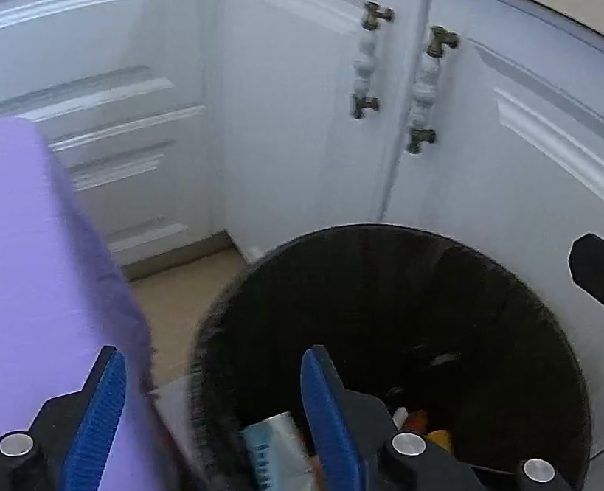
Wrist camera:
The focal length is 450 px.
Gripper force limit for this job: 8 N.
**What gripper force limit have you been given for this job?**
8 N

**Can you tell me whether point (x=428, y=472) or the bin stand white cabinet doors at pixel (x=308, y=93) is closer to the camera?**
point (x=428, y=472)

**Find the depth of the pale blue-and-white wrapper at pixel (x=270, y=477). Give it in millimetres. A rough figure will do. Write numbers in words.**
three hundred fourteen millimetres

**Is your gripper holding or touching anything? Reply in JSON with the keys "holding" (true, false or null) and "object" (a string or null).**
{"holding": false, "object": null}

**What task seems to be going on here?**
Possibly putting items into or taking them from a bin

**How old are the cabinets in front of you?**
Can't tell from the photo

